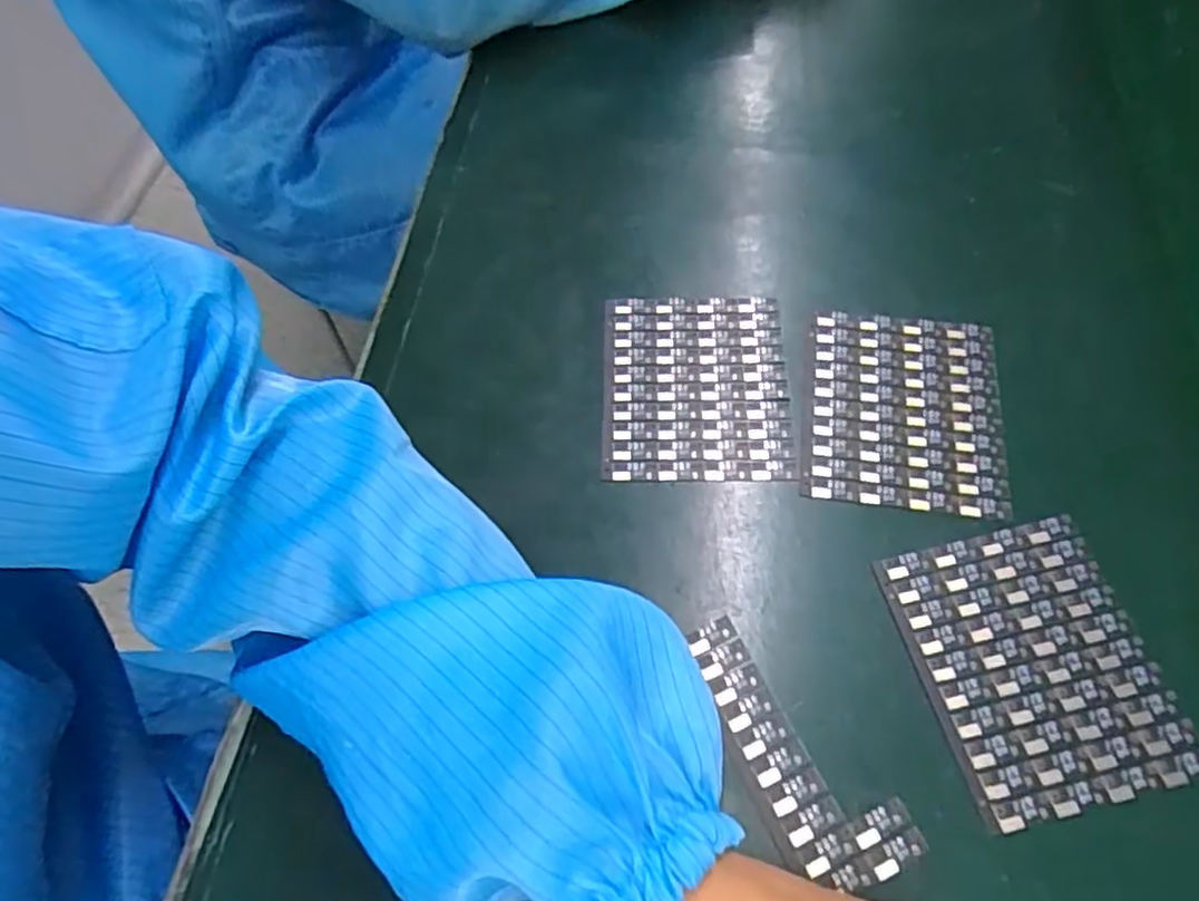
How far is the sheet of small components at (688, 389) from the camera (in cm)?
34.2
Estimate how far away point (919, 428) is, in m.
0.328
